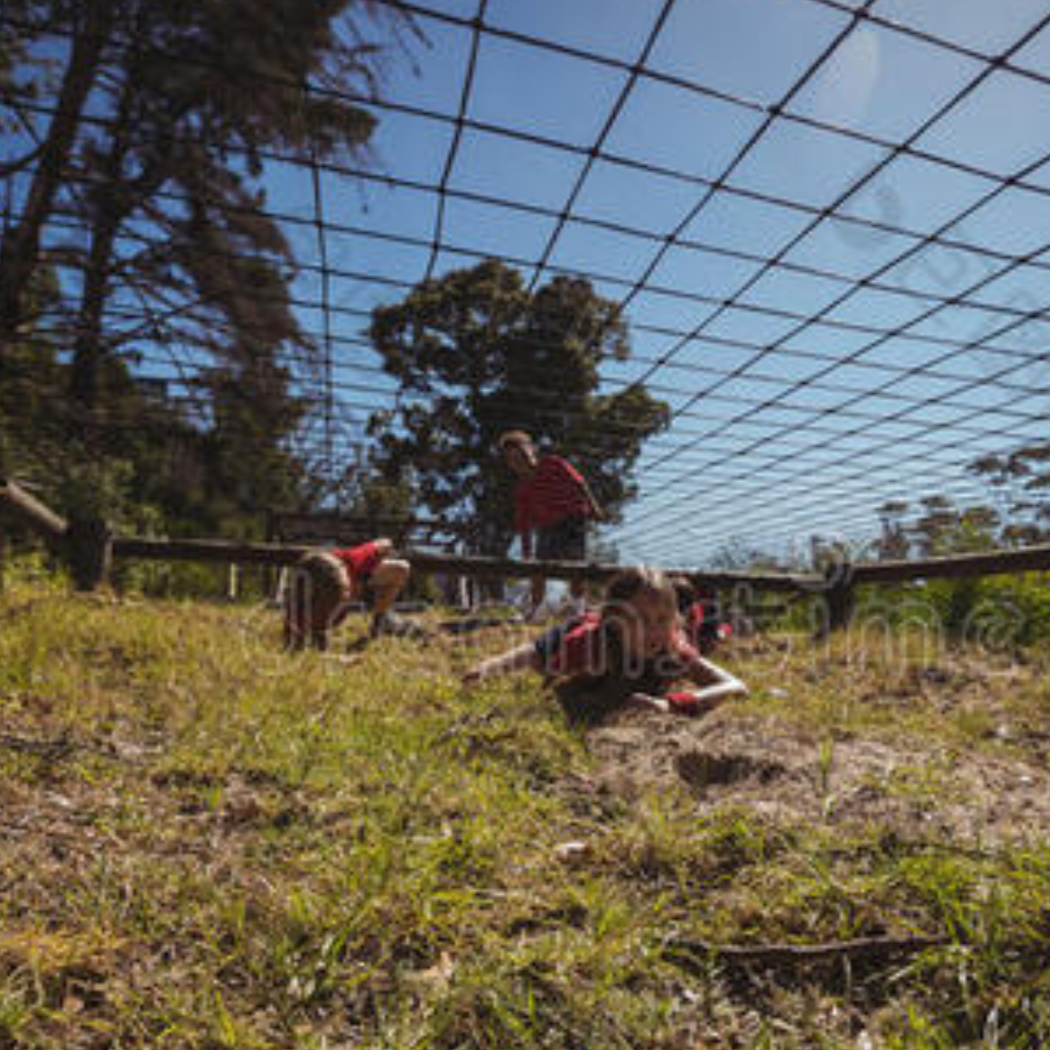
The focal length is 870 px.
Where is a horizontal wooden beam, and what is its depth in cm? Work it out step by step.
Location: (432, 565)
Edges: (110, 544), (817, 586)
Apparent size = √((817 - 110)² + (586 - 544)²) = 708 px
True size ≈ 381.4 cm
Depth = focal length · true size / apparent size = 870 · 381.4 / 708 = 468.7 cm
